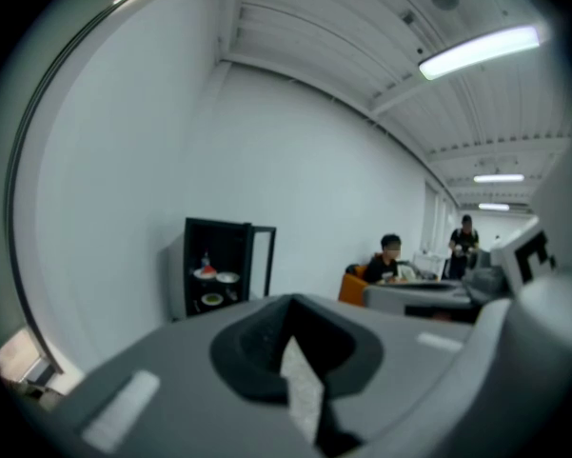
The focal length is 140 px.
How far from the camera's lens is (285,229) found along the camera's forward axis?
134.8 cm

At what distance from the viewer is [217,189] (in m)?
1.12

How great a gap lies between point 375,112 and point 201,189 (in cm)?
230.0

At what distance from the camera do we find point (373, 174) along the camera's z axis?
1.70m

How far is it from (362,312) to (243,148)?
55.03 inches

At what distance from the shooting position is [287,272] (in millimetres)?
1394

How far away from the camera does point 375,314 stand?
6.3cm

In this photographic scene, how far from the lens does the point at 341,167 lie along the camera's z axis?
4.949 feet

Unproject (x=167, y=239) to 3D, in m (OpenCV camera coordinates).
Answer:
(-0.950, 0.091, 0.974)

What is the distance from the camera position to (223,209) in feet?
3.77

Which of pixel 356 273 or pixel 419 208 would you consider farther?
pixel 419 208

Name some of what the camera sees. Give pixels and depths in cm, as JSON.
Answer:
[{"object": "fridge", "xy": [216, 266], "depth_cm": 105.4}]

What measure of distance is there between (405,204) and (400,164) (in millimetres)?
706

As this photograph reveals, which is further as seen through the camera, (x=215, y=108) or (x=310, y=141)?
(x=310, y=141)

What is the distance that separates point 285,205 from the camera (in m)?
1.33

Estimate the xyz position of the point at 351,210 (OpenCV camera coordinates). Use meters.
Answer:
(0.780, -0.213, 1.603)

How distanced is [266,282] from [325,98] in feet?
7.19

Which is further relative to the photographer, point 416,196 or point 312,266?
point 416,196
